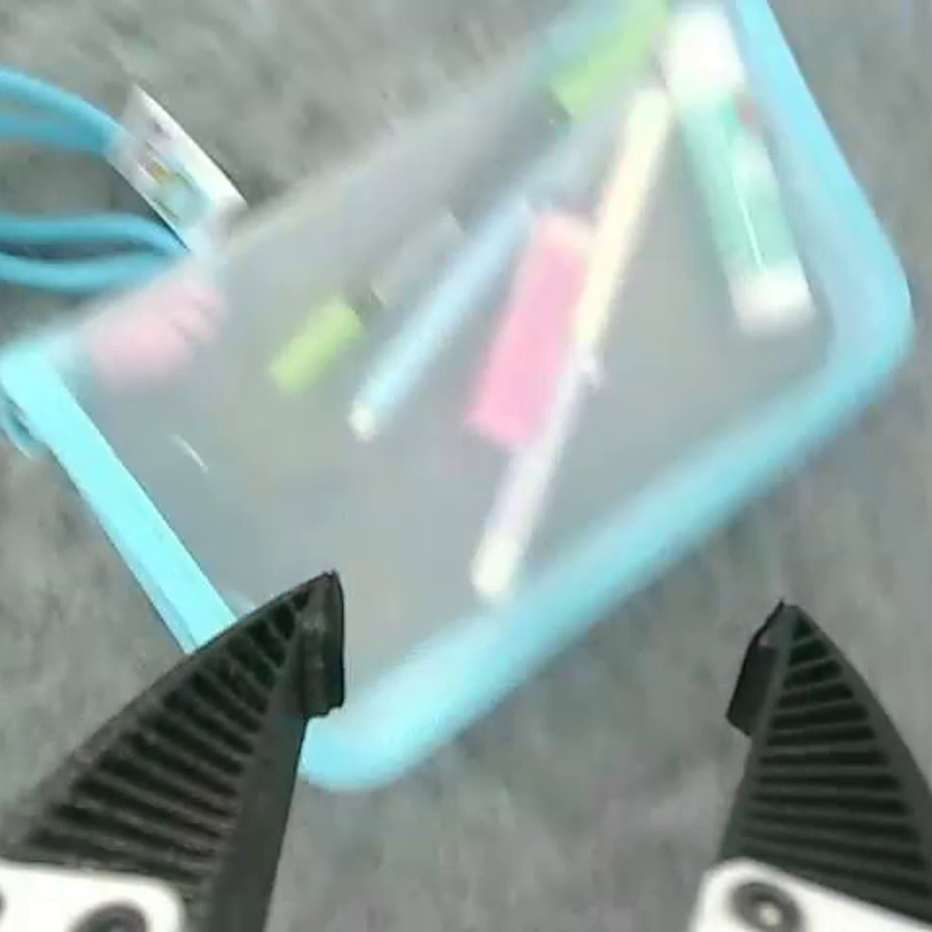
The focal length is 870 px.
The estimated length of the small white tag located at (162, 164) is 3.7 cm.
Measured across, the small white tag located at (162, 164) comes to 1.9 cm.
